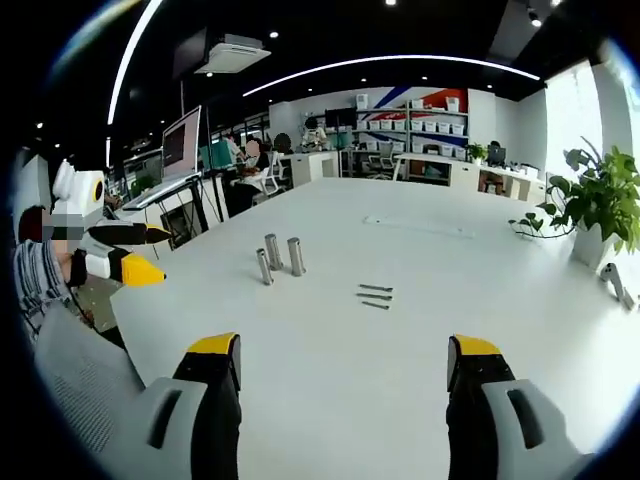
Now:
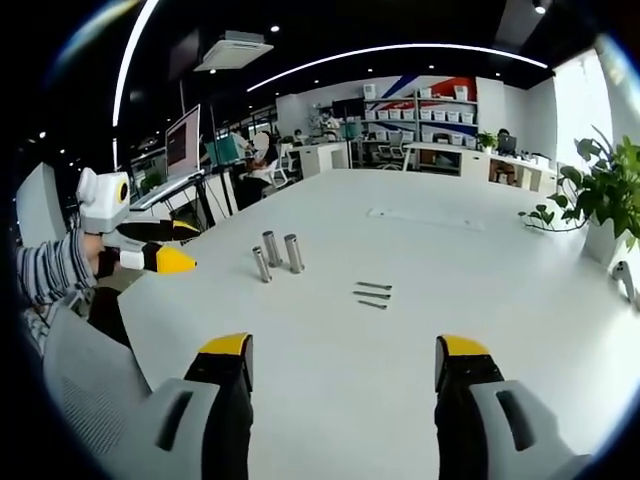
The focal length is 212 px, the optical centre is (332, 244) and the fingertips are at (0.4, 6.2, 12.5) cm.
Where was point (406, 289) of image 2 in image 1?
[406, 291]
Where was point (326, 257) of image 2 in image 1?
[326, 261]
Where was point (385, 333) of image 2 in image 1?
[387, 333]
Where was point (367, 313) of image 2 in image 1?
[369, 314]
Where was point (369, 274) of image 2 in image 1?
[369, 277]
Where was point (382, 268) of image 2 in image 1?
[381, 272]
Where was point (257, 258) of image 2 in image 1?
[260, 260]
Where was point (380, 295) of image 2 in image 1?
[382, 296]
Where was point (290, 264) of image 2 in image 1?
[291, 267]
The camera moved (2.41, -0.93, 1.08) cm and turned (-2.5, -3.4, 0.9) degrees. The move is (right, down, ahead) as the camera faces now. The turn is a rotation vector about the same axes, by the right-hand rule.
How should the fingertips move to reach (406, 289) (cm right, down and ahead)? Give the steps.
Match in image 1: (406, 291)
Lens distortion: too large to triangulate
Estimated depth ≈ 29.3 cm
Right of the camera ≈ 10.8 cm
Down from the camera ≈ 6.6 cm
Offset = (right, down, depth) - fingertips = (10.8, 6.6, 29.3) - (0.4, 6.2, 12.5) = (10.4, 0.4, 16.8) cm
Would the fingertips close on that exact spot? no
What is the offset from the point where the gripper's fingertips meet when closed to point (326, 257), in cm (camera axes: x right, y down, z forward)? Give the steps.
Match in image 1: (326, 261)
Lens distortion: small
Corrected for the turn = (326, 261) rotated by (2.5, 3.4, -0.9) degrees = (339, 252)
Parallax in x = 339 - 326 = 13 px
Pixels from centre = 339 - 332 = 7 px
Depth = (focal length * move right - pixels from centre * move ahead) / parallax = (212 * 2.41 - 7 * 1.08) / 13 = (510.92 - 7.56) / 13 = 503.36 / 13 = 38.7 cm
Right of the camera = (x - centre x) * depth / focal length = (326 - 332) * 38.7 / 212 = -1.1 cm
Down from the camera = (y - centre y) * depth / focal length = (257 - 244) * 38.7 / 212 = 2.4 cm
Offset = (right, down, depth) - fingertips = (-1.1, 2.4, 38.7) - (0.4, 6.2, 12.5) = (-1.5, -3.8, 26.2) cm
Would the fingertips close on that exact spot? no
